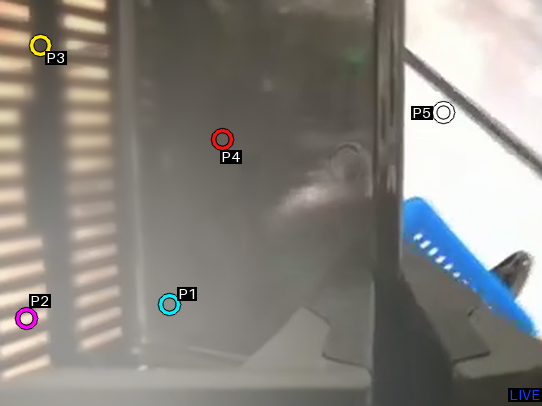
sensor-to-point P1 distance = 16.6 cm
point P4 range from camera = 15.4 cm
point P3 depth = 14.2 cm
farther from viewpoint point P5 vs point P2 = point P5
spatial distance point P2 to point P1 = 4.1 cm
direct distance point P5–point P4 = 175.4 cm
